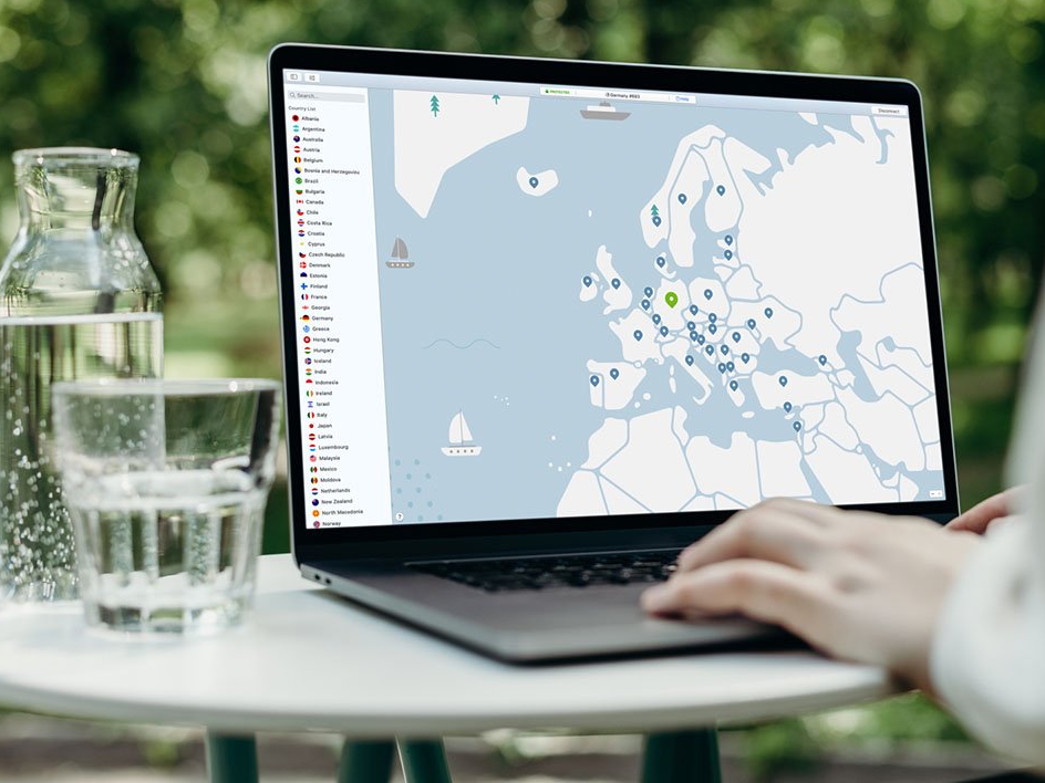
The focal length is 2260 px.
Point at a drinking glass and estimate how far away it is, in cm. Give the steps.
Position in the image: (165, 496)
Opposite edges: (165, 379), (167, 632)
Apparent span = sqrt((167 - 165)^2 + (632 - 379)^2) = 253 px
Physical span ≈ 10.8 cm
Distance from the camera = focal length * physical span / apparent span = 2260 * 10.8 / 253 = 96.5 cm
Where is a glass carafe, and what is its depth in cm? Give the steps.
Position in the image: (60, 338)
Opposite edges: (22, 602), (94, 152)
Apparent span = sqrt((94 - 22)^2 + (602 - 152)^2) = 456 px
Physical span ≈ 22.9 cm
Distance from the camera = focal length * physical span / apparent span = 2260 * 22.9 / 456 = 113.5 cm
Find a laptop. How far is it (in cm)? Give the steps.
Position in the image: (591, 329)
Opposite edges: (286, 368), (937, 283)
Apparent span = sqrt((937 - 286)^2 + (368 - 283)^2) = 657 px
Physical span ≈ 34.1 cm
Distance from the camera = focal length * physical span / apparent span = 2260 * 34.1 / 657 = 117.3 cm
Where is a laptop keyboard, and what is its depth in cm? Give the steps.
Position in the image: (556, 571)
Opposite edges: (412, 567), (675, 565)
Apparent span = sqrt((675 - 412)^2 + (567 - 565)^2) = 263 px
Physical span ≈ 12.4 cm
Distance from the camera = focal length * physical span / apparent span = 2260 * 12.4 / 263 = 106.6 cm
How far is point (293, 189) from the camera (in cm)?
112.6
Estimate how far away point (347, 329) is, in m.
1.122
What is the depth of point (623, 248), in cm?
119.2
